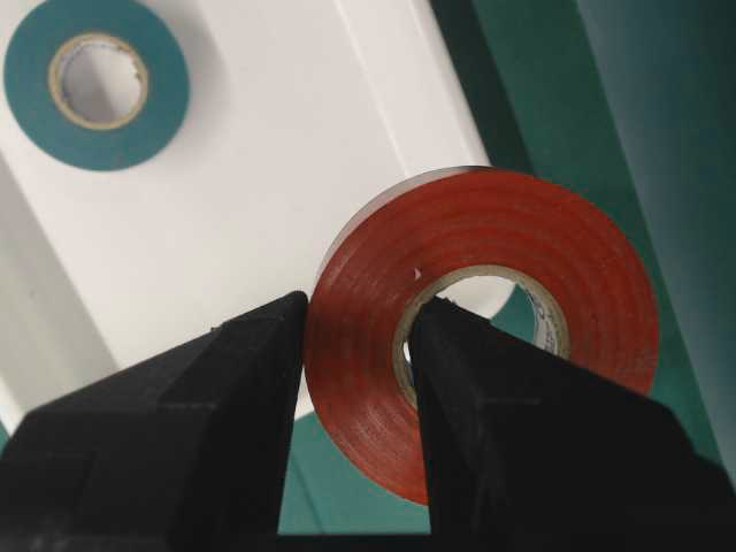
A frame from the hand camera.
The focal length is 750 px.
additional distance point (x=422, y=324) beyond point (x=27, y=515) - 5.2 centimetres.
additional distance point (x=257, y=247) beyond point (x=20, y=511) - 26.3 centimetres.
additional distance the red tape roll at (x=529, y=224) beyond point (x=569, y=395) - 5.0 centimetres.
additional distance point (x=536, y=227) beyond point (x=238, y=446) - 3.9 centimetres.
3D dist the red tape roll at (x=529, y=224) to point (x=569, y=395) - 5.6 centimetres.
